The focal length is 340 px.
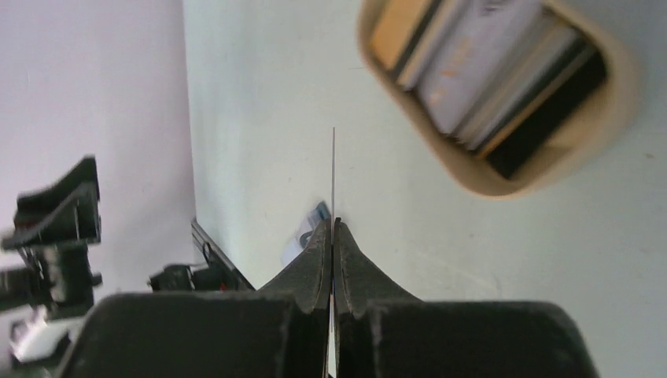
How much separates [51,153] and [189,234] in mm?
404

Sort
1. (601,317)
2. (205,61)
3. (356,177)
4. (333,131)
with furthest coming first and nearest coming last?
(205,61) → (333,131) → (356,177) → (601,317)

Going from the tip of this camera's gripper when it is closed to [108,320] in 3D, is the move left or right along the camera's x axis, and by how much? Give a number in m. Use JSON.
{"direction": "left", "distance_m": 0.020}

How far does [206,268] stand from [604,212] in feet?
2.55

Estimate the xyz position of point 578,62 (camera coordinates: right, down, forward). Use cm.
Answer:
(12.4, -6.5, 17.2)

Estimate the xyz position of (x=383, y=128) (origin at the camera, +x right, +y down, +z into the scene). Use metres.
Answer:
(0.045, -0.057, 0.323)

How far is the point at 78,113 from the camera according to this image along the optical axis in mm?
821

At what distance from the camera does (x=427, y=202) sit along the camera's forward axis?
0.29 metres

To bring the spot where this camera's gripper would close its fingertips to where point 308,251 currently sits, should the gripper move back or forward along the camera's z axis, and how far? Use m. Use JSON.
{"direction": "back", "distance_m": 0.044}

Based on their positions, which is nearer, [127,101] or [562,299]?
[562,299]

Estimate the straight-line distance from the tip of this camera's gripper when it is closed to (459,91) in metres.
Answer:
0.13

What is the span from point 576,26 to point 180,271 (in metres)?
0.79

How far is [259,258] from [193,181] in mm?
520

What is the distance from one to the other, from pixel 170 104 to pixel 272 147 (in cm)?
57.7

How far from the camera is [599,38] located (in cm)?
14.6

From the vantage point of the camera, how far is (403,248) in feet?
1.05

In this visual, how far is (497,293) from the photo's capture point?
0.25 m

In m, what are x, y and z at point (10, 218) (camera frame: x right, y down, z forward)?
(-0.770, 0.069, 0.794)

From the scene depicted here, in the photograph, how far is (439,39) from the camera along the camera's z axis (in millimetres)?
225

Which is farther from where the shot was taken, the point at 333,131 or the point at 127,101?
the point at 127,101

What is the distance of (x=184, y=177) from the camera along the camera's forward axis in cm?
100.6

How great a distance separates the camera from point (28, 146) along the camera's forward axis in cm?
78.2

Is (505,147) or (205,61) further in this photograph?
(205,61)

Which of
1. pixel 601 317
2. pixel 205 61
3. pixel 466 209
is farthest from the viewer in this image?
pixel 205 61

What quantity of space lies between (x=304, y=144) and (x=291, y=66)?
106 mm

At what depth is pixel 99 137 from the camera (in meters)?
0.86

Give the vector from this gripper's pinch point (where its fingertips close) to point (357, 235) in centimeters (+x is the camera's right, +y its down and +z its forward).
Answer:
(2.5, 3.4, 22.4)
